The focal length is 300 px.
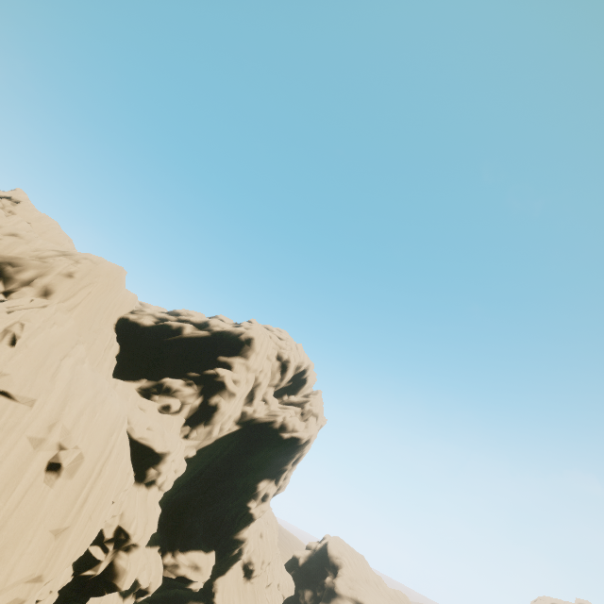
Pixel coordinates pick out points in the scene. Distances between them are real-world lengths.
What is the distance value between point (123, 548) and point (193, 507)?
17912mm

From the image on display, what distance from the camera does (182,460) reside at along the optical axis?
2867 centimetres

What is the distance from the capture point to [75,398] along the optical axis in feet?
55.5

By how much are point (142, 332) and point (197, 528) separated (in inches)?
969

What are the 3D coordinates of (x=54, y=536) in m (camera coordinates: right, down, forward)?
(-11.61, 10.99, 14.15)

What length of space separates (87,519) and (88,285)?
54.6 ft

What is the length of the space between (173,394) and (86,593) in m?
14.0

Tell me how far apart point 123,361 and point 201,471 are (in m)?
16.6

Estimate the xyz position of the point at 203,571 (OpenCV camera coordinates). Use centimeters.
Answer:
(-1156, 3159, 3541)

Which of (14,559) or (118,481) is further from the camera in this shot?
(118,481)

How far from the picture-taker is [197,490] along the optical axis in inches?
1452

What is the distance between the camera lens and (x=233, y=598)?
4044 cm

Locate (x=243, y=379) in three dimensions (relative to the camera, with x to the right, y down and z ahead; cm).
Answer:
(-662, 873, 3388)

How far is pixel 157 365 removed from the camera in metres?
31.2

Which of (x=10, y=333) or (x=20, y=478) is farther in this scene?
(x=10, y=333)

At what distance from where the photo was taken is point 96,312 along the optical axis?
89.7ft

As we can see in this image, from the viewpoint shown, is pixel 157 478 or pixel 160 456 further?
pixel 157 478

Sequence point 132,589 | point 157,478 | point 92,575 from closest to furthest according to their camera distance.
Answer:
point 92,575
point 157,478
point 132,589

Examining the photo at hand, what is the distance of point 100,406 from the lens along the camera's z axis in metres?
18.3

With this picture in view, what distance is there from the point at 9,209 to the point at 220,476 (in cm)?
4170

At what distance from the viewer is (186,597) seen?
131 feet

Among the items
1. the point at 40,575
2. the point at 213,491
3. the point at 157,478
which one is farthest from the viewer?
the point at 213,491

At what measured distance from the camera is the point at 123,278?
1227 inches
